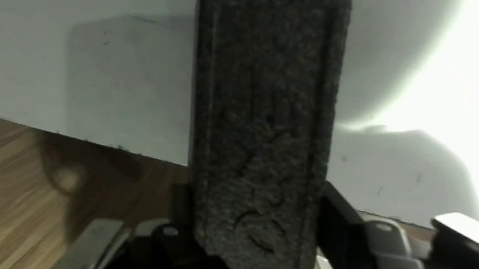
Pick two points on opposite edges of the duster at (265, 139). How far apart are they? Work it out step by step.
Actual size ≈ 5.2 cm
Endpoints: (190, 136), (330, 143)
Size in the image = √((330 - 190)² + (143 - 136)²) = 140 px
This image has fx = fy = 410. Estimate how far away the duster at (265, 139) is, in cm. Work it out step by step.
Depth = focal length · actual size / size in the image = 410 · 5.2 / 140 = 15.2 cm
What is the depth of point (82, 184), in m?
0.951
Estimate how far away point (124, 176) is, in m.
1.048
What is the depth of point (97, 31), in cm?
22.2
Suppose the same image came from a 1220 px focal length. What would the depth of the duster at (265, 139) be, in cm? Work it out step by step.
Depth = focal length · actual size / size in the image = 1220 · 5.2 / 140 = 45.3 cm
